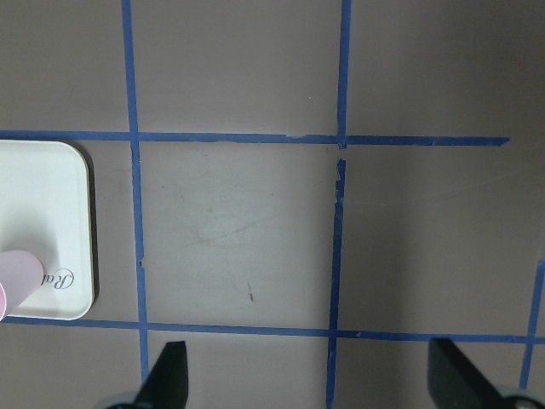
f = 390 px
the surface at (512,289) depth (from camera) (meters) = 0.47
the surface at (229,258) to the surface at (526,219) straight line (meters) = 0.35
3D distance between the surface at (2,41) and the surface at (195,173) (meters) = 0.26
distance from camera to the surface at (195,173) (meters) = 0.46
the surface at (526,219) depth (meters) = 0.46
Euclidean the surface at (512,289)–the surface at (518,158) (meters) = 0.16
